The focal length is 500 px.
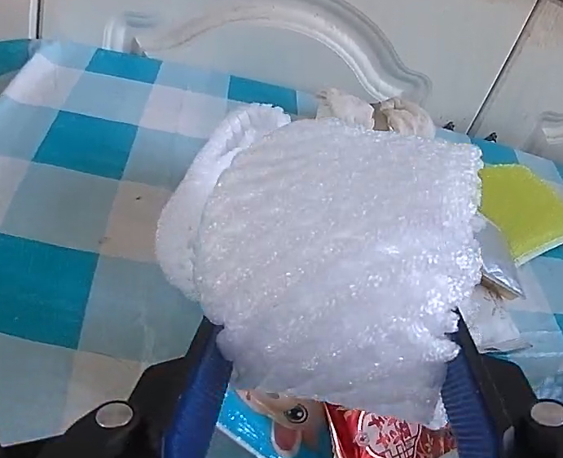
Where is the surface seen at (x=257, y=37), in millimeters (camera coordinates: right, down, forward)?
(-22, -153, 382)

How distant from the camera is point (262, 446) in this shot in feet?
0.57

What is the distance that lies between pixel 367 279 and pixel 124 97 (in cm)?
28.8

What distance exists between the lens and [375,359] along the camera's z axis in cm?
9.9

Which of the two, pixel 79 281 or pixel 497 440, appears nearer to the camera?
pixel 497 440

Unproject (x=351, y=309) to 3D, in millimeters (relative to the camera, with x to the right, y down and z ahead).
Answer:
(14, 16, 99)

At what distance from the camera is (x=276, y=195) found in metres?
0.11

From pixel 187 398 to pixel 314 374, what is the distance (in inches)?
1.13

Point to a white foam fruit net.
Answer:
(340, 262)

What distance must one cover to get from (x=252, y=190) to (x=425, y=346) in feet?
0.17

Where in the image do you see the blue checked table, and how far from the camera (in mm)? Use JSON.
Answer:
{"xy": [30, 288], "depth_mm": 212}

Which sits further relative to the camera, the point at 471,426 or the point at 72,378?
the point at 72,378

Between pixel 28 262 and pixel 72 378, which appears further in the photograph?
pixel 28 262

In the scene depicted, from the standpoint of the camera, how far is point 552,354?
0.28 m

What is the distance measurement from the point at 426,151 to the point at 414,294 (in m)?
0.04

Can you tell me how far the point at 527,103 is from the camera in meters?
0.45

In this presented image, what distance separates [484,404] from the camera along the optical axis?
7.9 centimetres

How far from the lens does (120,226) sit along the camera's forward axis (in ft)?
0.83

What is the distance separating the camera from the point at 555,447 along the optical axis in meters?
0.06
